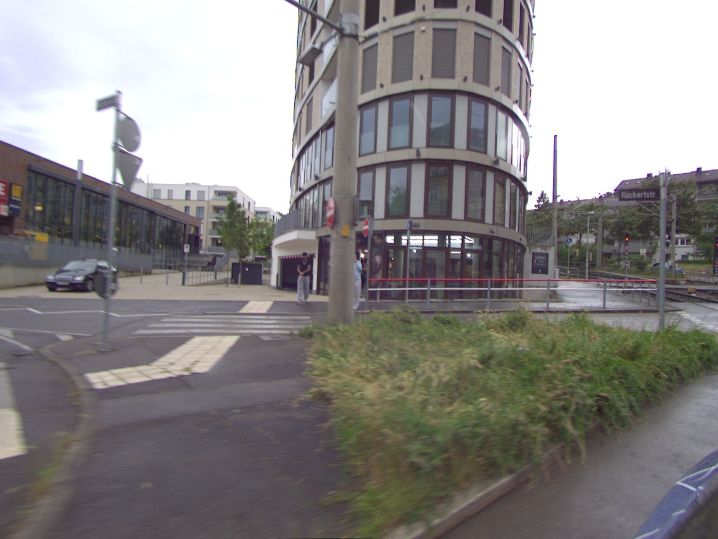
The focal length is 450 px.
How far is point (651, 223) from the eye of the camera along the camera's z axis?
154 ft

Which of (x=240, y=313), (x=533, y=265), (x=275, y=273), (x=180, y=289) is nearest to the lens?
(x=240, y=313)

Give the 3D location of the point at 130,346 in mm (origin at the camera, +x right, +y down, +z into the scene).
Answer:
(-4088, 1326, 7771)

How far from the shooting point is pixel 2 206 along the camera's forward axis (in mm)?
28092

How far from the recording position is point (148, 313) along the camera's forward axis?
13060 mm

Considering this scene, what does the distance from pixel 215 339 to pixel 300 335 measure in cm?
168

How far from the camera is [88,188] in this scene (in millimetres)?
37098

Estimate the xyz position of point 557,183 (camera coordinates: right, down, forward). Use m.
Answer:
(18.15, -7.62, 41.89)

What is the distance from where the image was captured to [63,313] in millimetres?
11892

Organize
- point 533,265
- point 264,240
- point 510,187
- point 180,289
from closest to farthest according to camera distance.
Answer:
point 510,187, point 180,289, point 533,265, point 264,240

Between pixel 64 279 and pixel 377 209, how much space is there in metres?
14.0

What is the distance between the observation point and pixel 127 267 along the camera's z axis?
3255 centimetres

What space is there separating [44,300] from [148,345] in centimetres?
1073

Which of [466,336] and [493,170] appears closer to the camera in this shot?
[466,336]

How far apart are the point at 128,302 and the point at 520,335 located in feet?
44.6

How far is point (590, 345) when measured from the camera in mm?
7217

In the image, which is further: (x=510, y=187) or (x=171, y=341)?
(x=510, y=187)

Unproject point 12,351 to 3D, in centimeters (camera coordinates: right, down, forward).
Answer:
(-585, 132, 723)

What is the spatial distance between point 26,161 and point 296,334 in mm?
31711

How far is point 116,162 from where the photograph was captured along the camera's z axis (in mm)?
7404

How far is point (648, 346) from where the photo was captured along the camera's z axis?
6.26 metres

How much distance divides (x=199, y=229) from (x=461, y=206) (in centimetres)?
5412

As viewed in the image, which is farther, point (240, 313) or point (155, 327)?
point (240, 313)
